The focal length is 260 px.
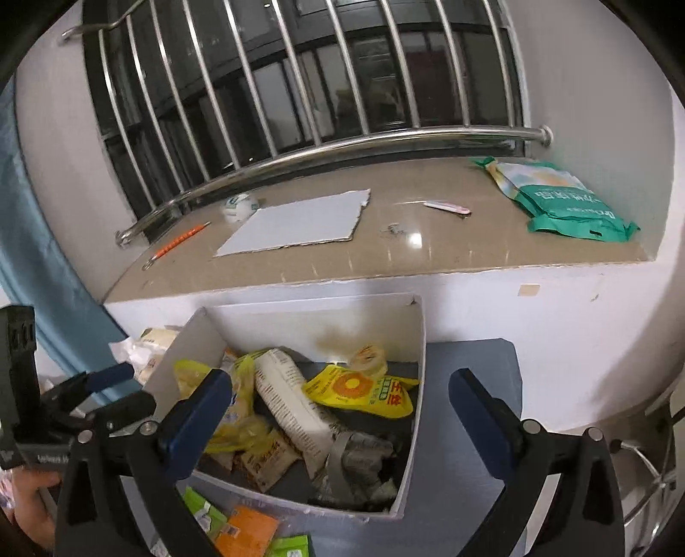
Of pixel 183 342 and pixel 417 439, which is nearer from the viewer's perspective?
pixel 417 439

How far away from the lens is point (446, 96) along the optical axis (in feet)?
1.515

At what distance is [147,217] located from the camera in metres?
0.660

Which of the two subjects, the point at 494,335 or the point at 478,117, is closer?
the point at 494,335

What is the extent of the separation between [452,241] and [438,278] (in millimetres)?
70

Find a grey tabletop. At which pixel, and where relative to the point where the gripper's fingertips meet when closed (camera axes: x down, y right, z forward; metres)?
(492, 364), offset (0.051, 0.197, 0.159)

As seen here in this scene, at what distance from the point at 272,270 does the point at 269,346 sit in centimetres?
10.3

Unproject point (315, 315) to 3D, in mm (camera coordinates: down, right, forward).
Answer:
(22, -24, 292)

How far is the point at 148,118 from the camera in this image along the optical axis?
57.9 cm

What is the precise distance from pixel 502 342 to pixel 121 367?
0.458 metres

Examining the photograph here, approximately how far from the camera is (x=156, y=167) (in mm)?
704

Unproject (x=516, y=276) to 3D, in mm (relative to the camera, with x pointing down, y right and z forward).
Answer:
(-22, 203, 251)

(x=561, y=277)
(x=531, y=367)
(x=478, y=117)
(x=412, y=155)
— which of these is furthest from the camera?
(x=412, y=155)

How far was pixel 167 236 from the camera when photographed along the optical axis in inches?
27.78

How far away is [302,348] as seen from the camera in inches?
13.17

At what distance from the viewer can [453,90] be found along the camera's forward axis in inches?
17.48

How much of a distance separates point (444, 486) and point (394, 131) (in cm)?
66.9

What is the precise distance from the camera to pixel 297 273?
1.093 ft
